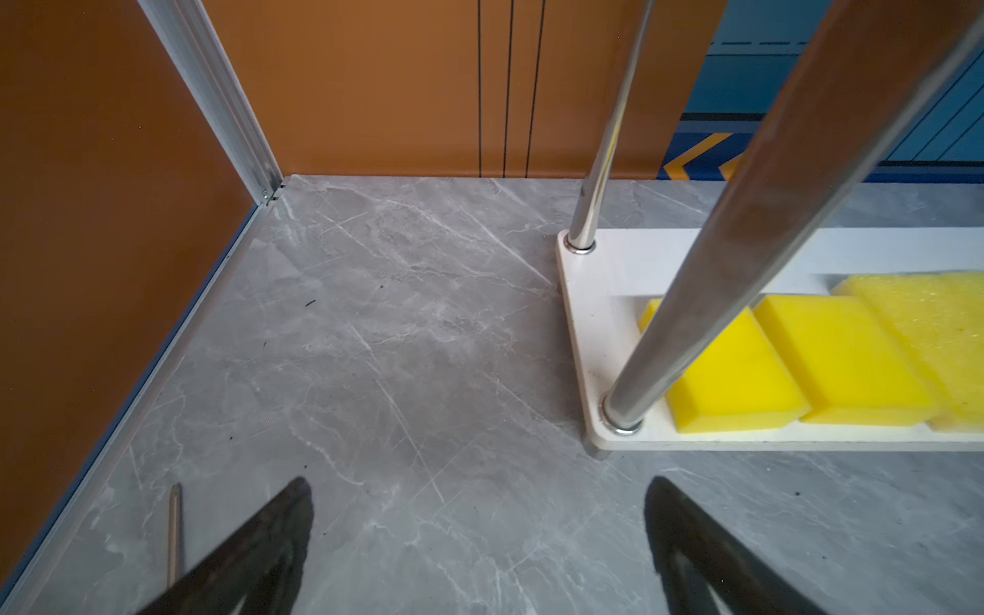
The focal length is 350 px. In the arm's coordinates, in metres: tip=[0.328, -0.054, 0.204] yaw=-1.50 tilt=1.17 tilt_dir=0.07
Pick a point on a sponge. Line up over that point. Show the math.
Sponge: at (736, 391)
Spot straight below the gripper: (474, 571)
Gap right in the image ≈ 0.163 m
Gap up in the image ≈ 0.075 m
Image right, in the arm's axes = (cos(yaw), sin(yaw)) = (cos(-1.50), sin(-1.50)) = (0.071, -0.997)
Image up, in the arm's axes = (-sin(yaw), cos(yaw)) = (0.997, 0.071)
Move = gap right × image right + gap up × image up = 0.163 × (0.071, -0.997) + 0.075 × (0.997, 0.071) = (0.086, -0.157) m
Goal = tip + move = (0.328, -0.054) + (0.086, -0.157) = (0.414, -0.211) m
Distance to move = √(0.086² + (-0.157)²) = 0.179 m
Lined up before moving (within 0.02 m)? 0.179 ≥ 0.02, so no
